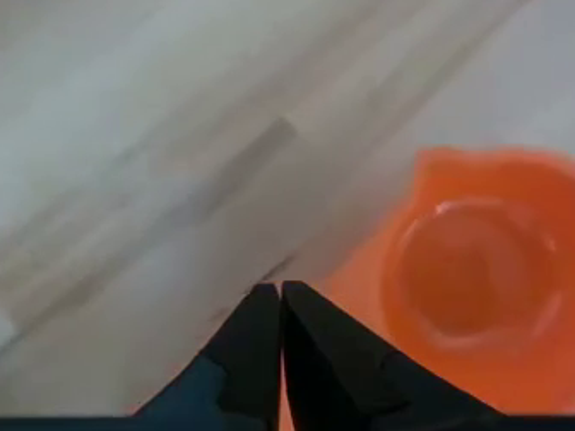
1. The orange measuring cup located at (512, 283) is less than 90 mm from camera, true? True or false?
false
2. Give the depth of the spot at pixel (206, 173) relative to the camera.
144 mm
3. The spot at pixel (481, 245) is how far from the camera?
147 mm
